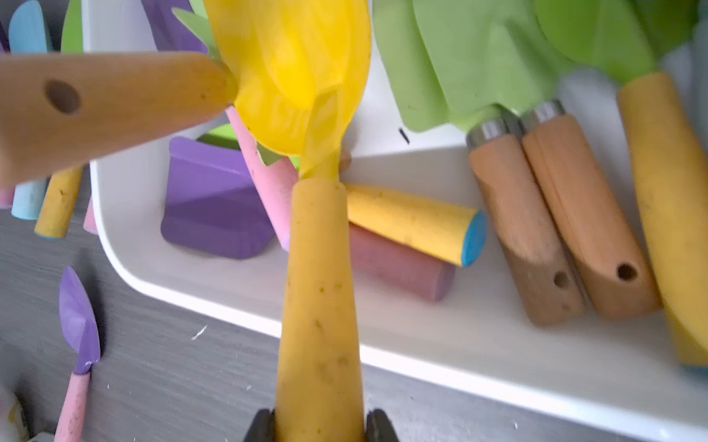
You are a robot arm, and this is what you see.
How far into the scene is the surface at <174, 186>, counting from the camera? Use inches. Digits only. 9
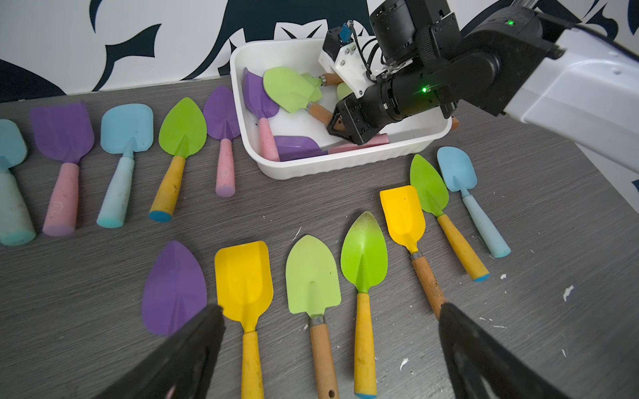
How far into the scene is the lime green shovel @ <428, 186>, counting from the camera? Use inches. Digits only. 16
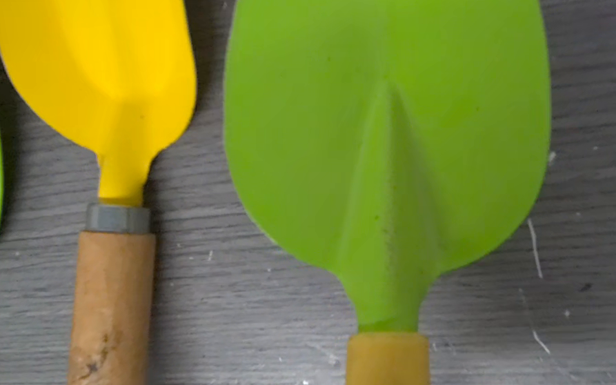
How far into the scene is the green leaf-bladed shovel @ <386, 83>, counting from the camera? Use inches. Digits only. 4
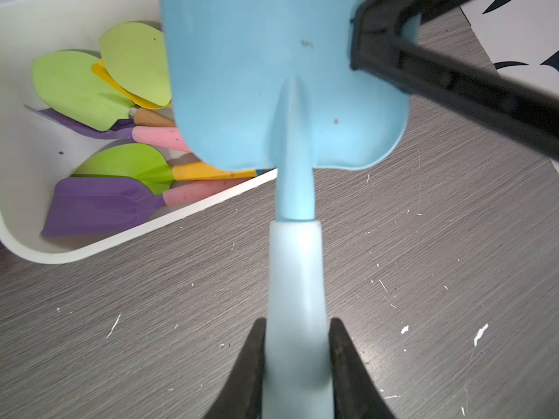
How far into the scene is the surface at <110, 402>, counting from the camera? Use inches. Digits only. 10
